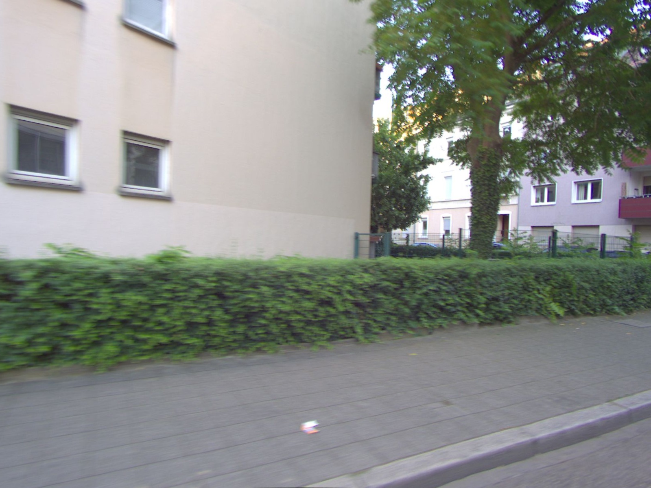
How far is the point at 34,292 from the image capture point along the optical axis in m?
3.89

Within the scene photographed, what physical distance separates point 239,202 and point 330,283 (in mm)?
4363

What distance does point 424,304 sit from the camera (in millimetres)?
6229

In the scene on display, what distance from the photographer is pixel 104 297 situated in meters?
4.01

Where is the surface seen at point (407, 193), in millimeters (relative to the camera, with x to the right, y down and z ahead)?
(4035, -2383, 20089)

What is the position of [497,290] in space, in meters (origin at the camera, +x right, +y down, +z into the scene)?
(2.89, 0.76, 6.92)

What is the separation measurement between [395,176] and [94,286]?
17396 mm

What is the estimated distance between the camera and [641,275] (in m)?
9.31

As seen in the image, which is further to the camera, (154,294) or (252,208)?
(252,208)

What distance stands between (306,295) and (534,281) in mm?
4738

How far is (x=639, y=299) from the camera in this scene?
9.47 metres

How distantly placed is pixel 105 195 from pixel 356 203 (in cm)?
769

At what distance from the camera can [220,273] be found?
4555mm

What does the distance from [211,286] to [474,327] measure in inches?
181

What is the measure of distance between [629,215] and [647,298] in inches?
676

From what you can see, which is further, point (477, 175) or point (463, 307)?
point (477, 175)

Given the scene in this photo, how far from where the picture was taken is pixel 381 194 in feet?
69.1

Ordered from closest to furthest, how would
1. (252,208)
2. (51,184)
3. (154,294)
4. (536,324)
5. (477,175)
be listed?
(154,294)
(51,184)
(536,324)
(252,208)
(477,175)

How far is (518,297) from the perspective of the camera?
735cm

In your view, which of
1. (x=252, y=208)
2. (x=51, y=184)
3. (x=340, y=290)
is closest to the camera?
(x=340, y=290)

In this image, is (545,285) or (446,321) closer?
(446,321)

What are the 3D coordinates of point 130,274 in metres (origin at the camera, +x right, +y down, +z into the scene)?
(-2.08, 0.31, 4.17)

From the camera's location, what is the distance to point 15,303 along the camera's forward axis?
363 centimetres
